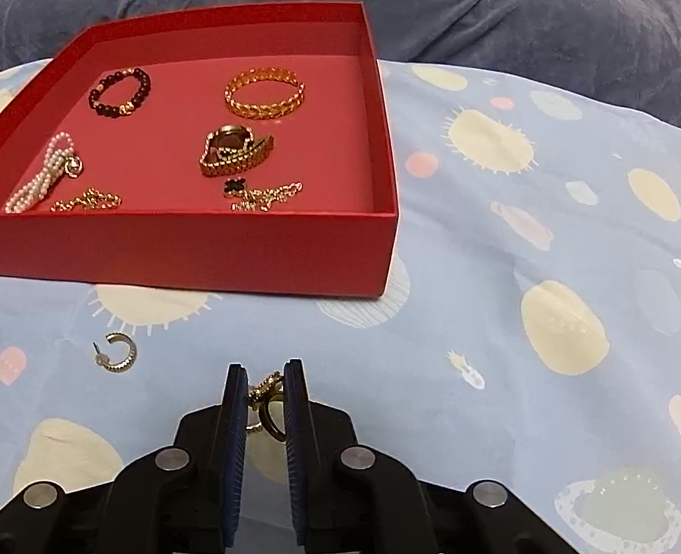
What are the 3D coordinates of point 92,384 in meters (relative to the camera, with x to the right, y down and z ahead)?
(-0.102, 0.047, 0.156)

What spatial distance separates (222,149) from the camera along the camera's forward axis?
229 mm

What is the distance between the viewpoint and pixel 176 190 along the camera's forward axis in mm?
226

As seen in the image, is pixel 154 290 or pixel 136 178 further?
pixel 136 178

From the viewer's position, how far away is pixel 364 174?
0.235m

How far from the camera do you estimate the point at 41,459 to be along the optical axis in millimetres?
132

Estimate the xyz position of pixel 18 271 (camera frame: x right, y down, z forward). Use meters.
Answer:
(-0.165, -0.002, 0.179)

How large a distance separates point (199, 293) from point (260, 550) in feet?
0.371

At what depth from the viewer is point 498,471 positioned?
14.8 cm

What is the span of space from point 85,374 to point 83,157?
164mm

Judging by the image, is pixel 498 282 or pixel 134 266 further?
pixel 498 282

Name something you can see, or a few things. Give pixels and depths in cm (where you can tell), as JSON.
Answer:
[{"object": "gold hoop earring", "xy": [267, 405]}, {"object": "red box", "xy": [151, 257], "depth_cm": 16.7}]

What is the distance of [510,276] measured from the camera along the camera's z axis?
0.200 meters

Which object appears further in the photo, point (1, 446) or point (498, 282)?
point (498, 282)

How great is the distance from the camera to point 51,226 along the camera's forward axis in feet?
0.496

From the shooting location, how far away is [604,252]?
0.218 metres

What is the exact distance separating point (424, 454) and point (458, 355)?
45 millimetres

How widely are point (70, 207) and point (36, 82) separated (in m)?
0.119
